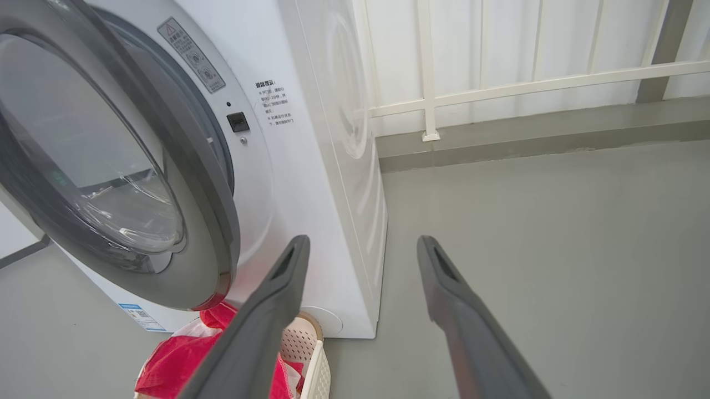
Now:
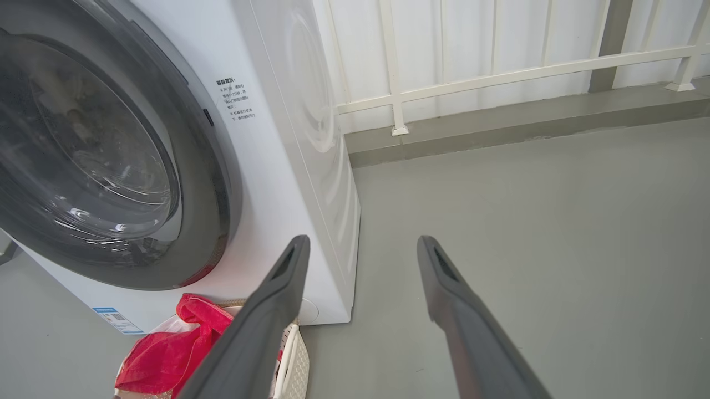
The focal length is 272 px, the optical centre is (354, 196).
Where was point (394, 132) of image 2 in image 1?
[424, 137]
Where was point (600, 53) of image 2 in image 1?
[653, 61]
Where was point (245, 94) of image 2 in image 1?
[284, 98]
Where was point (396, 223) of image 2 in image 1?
[425, 234]
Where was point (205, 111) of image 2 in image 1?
[240, 114]
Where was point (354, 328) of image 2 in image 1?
[379, 345]
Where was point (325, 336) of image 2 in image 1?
[348, 350]
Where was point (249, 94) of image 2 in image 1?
[289, 98]
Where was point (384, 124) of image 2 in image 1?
[414, 129]
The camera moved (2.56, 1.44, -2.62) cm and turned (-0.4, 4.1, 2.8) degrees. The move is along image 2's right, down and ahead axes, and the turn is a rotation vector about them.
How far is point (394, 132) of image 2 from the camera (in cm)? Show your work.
Same point in image 1: (424, 137)
Lens distortion: small
With the camera's turn undone = (424, 137) rotated by (0.4, -4.1, -2.8) degrees = (401, 133)
Shift in x = 401 − 394 = 7 px, too small to triangulate
Depth ≈ 119.7 cm
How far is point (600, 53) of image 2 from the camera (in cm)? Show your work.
Same point in image 1: (653, 61)
Lens distortion: too large to triangulate
Depth ≈ 102.6 cm
